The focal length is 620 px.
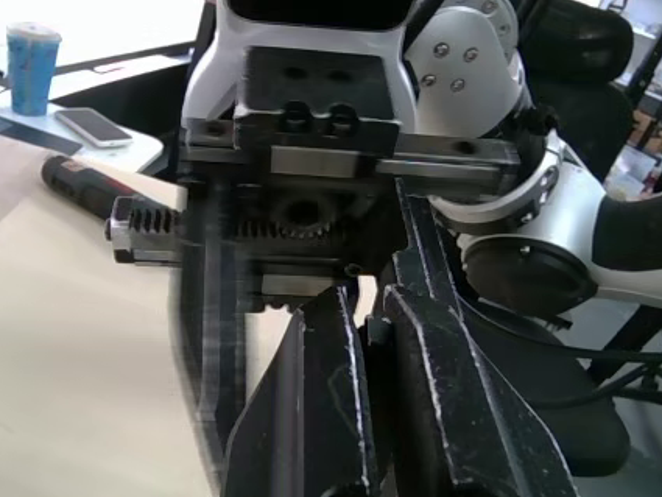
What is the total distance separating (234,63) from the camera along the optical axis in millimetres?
141

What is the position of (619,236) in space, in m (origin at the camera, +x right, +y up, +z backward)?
(0.145, 0.006, -0.312)

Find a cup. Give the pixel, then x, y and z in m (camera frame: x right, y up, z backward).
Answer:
(24, 61), at (-0.497, 0.302, -0.982)

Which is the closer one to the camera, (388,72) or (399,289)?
(399,289)

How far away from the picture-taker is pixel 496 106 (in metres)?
0.266

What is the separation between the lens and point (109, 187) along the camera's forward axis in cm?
56.0

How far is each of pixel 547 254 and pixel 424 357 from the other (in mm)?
258

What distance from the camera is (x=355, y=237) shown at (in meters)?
0.152

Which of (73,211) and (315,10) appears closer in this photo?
(315,10)

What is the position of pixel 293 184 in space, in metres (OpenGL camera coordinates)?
(-0.008, 0.014, -0.134)

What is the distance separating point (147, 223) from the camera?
154 millimetres

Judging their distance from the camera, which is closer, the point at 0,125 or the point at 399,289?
the point at 399,289

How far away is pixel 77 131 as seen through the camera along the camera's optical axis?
990 mm

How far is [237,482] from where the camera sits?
0.063 m

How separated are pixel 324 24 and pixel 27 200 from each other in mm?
486

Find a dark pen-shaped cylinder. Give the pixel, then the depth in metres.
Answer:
[84,181], 0.562 metres

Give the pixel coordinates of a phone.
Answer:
[97, 128]

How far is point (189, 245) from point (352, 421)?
0.244ft

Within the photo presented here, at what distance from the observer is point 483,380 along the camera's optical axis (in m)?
0.068

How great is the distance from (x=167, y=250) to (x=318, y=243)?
1.52 inches
